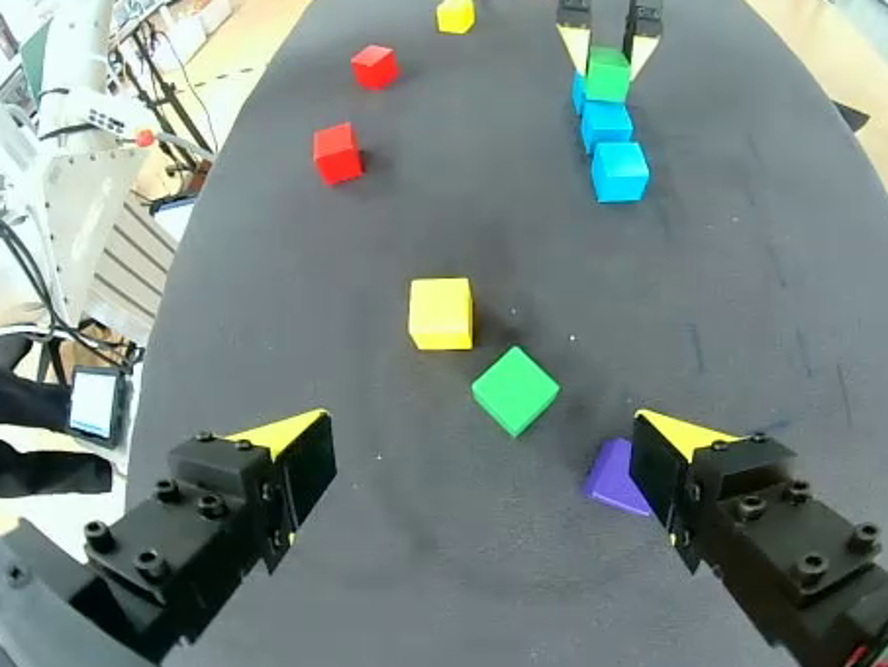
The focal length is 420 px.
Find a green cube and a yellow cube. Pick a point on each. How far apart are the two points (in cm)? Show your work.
Green cube: pixel (516, 393), depth ≈ 18.6 cm
Yellow cube: pixel (438, 301), depth ≈ 21.0 cm
Gap across the image ≈ 5.7 cm
Depth gap = 21.0 − 18.6 = 2.4 cm
Total distance = √(gap across the image² + depth gap²) = √(5.7² + 2.4²) = 6.2 cm
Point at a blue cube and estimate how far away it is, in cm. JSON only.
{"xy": [622, 169], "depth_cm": 25.1}
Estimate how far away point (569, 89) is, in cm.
33.7
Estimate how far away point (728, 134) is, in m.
0.309
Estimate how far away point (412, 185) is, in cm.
28.9
